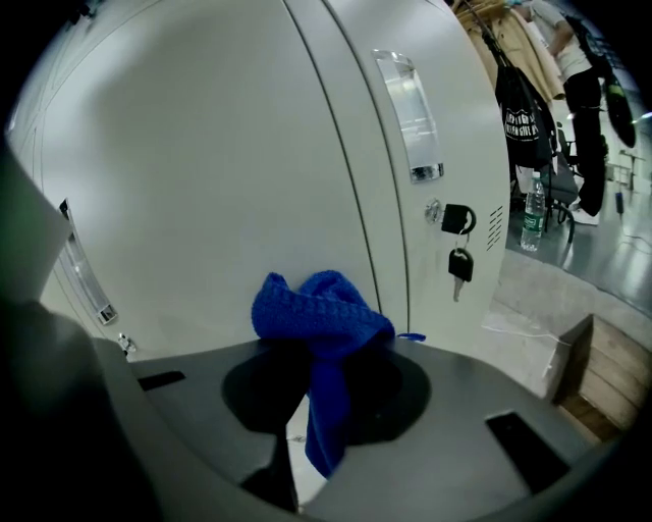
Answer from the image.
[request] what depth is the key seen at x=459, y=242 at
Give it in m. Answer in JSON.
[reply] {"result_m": 0.136}
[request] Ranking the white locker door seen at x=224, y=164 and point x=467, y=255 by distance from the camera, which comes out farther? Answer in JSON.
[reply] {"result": "point x=467, y=255"}
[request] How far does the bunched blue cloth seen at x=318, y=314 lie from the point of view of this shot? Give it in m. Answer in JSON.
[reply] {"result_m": 0.064}
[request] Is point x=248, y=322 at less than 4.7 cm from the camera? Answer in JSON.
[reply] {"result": false}
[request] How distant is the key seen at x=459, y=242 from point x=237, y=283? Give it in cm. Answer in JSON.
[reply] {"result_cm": 20.5}
